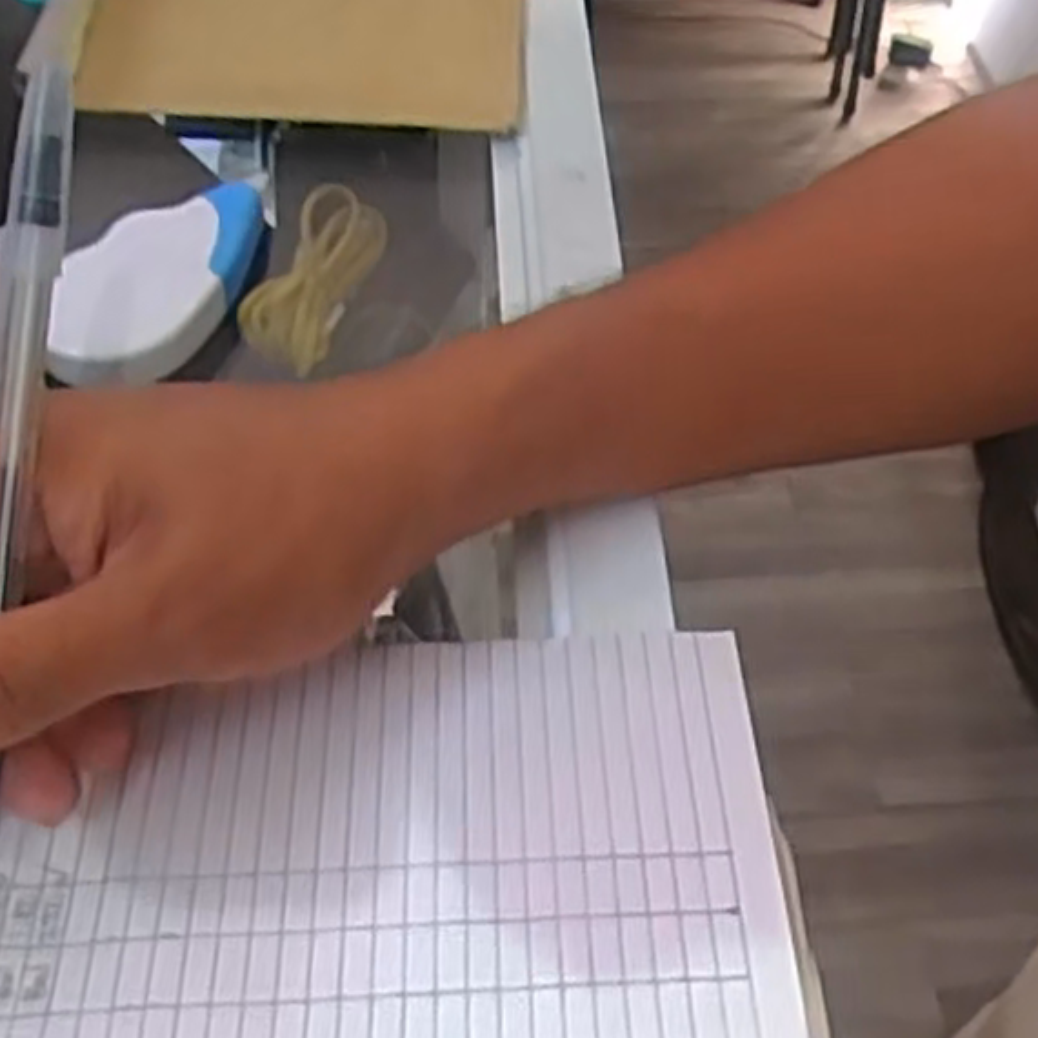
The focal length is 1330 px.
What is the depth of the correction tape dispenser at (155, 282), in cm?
37.8
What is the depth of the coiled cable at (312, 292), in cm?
69.2
